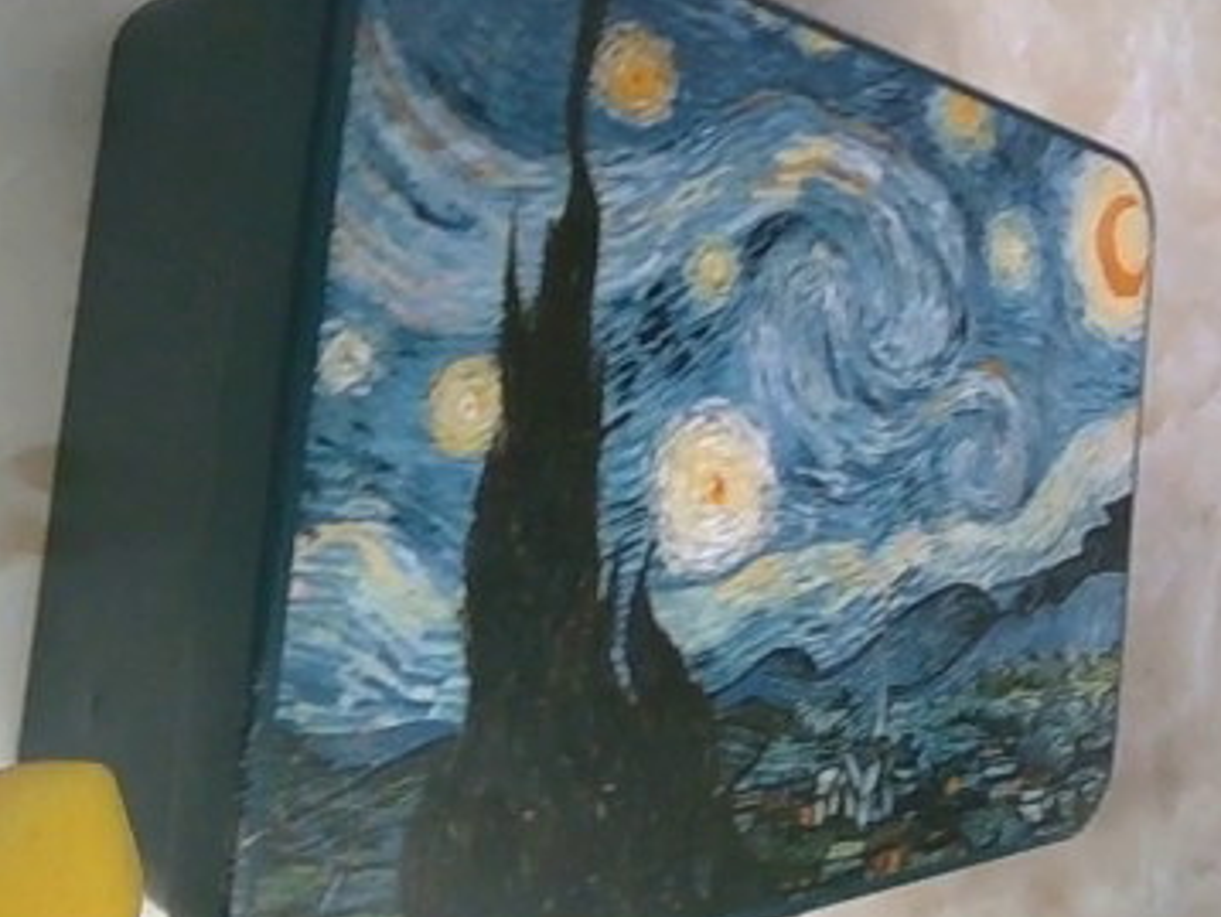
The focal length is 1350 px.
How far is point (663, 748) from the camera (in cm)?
17.3
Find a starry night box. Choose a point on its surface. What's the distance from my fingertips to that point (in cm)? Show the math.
Where the fingertips would meet: at (800, 841), depth ≈ 9.4 cm
Starry night box: at (588, 536), depth ≈ 16.4 cm
Ahead = object depth - fingertip depth = 16.4 - 9.4 = 7.0 cm
Right of the fingertips ≈ -2.5 cm
Down from the fingertips ≈ -1.2 cm
Total distance = sqrt(ahead^2 + right^2 + down^2) = sqrt(7.0^2 + (-2.5)^2 + (-1.2)^2) = 7.5 cm
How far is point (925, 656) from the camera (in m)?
0.21
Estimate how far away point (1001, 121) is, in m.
0.22
